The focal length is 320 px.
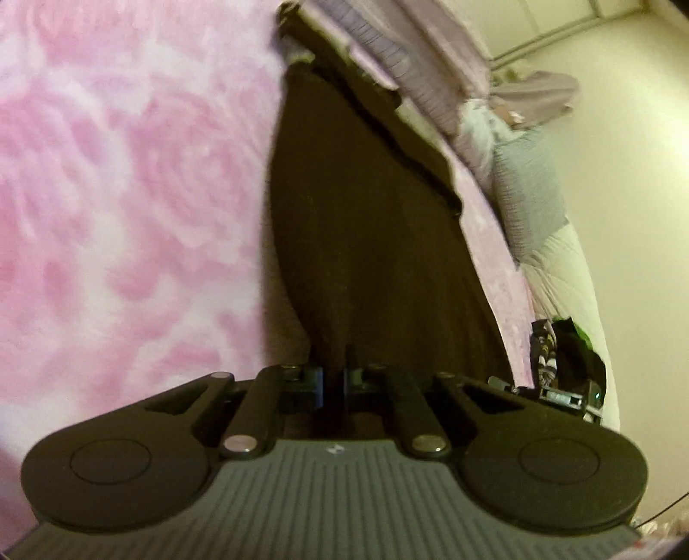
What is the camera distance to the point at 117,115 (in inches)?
4.55

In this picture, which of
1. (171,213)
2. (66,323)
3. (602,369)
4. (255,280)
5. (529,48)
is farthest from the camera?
(529,48)

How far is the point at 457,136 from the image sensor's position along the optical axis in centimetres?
71.8

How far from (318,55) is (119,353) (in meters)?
0.332

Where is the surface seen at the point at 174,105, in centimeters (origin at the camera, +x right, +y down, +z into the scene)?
(-9.1, -9.8, 14.6)

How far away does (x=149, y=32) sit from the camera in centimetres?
14.3

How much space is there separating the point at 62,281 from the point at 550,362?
0.874m

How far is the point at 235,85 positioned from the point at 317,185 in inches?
3.88

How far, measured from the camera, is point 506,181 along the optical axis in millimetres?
847

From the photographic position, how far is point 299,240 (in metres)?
0.176

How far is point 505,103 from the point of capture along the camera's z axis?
4.536 ft

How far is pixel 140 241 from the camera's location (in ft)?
0.372

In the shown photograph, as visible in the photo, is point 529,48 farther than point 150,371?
Yes

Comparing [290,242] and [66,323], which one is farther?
[290,242]

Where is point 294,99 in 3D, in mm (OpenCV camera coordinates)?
(-36, -155, 245)

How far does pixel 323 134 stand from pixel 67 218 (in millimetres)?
208

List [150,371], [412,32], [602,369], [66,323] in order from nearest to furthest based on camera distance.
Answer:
[66,323] → [150,371] → [412,32] → [602,369]

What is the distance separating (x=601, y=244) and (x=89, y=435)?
60.93 inches

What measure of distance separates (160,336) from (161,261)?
31 mm

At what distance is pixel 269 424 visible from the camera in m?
0.069

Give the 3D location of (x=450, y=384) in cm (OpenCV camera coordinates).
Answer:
(3.3, 3.0, 8.8)

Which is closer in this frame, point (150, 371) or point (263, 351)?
point (150, 371)

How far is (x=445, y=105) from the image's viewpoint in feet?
2.086
